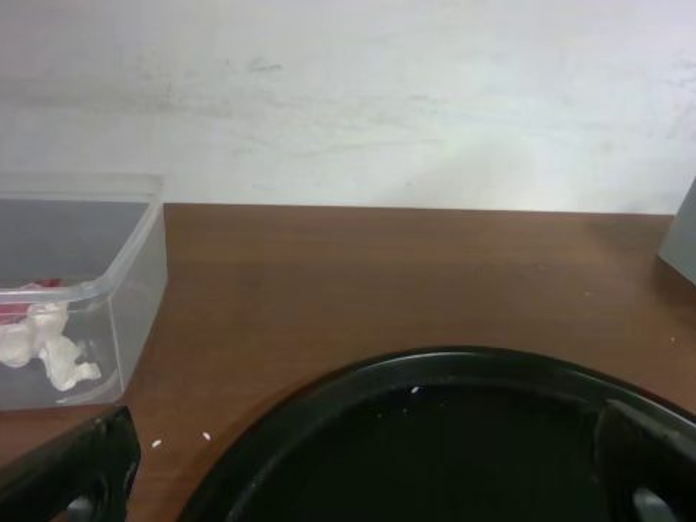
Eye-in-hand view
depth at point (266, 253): 510 mm
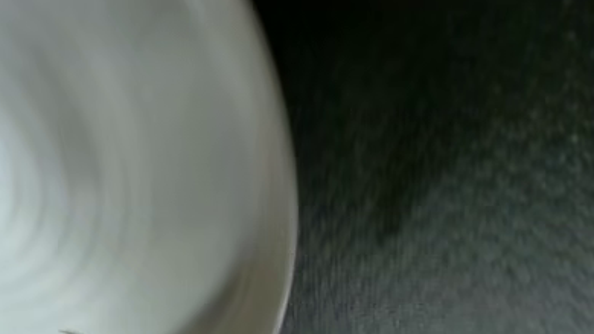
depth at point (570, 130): 101 mm
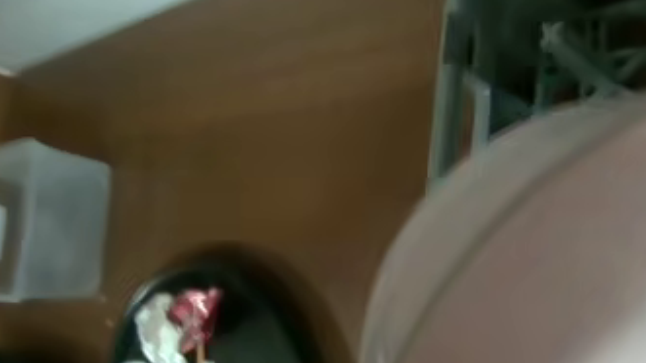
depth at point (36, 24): 882 mm
